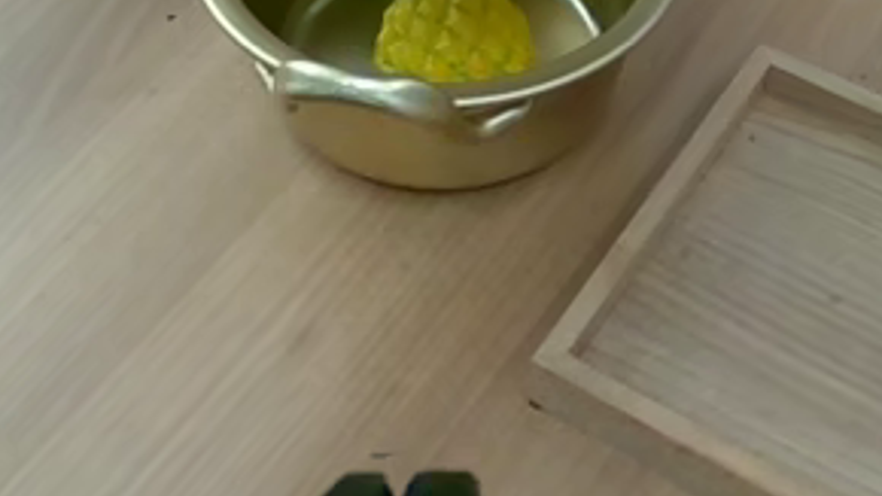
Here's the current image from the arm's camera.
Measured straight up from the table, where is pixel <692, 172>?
0.9 in

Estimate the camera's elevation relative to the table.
13.0 in

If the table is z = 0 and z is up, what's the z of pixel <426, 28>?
2.1 in

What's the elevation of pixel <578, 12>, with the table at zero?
1.3 in

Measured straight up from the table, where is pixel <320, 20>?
0.6 in

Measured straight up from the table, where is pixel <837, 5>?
0.0 in

